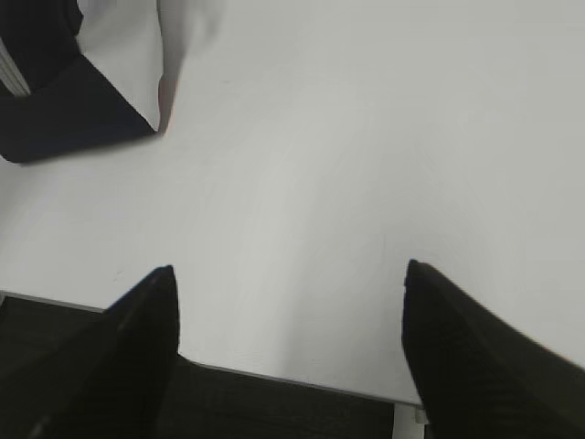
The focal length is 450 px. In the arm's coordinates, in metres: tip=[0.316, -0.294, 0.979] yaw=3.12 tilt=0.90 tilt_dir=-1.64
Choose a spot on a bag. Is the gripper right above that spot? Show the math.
Bag: pixel (82, 61)
Spot straight below the gripper: (268, 382)
Offset right in the picture ≈ -0.144 m
Offset up in the picture ≈ 0.220 m
Picture right, in the arm's axes = (cos(yaw), sin(yaw)) = (cos(3.12), sin(3.12)) = (-1.000, 0.022)
Picture up, in the arm's axes = (-sin(yaw), cos(yaw)) = (-0.022, -1.000)
Move = offset right · picture right + offset up · picture up = -0.144 · (-1.000, 0.022) + 0.220 · (-0.022, -1.000) = (0.139, -0.223) m
Goal = tip + move = (0.316, -0.294) + (0.139, -0.223) = (0.455, -0.517) m
Length of the move = √(0.139² + (-0.223)²) = 0.263 m
Lined up (within 0.02 m)? 0.263 ≥ 0.02, so no
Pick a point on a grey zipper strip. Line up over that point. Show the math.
Grey zipper strip: pixel (13, 80)
Spot straight below the gripper: (268, 382)
Offset right in the picture ≈ -0.180 m
Offset up in the picture ≈ 0.188 m
Picture right, in the arm's axes = (cos(yaw), sin(yaw)) = (cos(3.12), sin(3.12)) = (-1.000, 0.022)
Picture up, in the arm's axes = (-sin(yaw), cos(yaw)) = (-0.022, -1.000)
Move = offset right · picture right + offset up · picture up = -0.180 · (-1.000, 0.022) + 0.188 · (-0.022, -1.000) = (0.176, -0.192) m
Goal = tip + move = (0.316, -0.294) + (0.176, -0.192) = (0.492, -0.486) m
Length of the move = √(0.176² + (-0.192)²) = 0.260 m
Lined up before the move (within 0.02 m)? 0.260 ≥ 0.02, so no
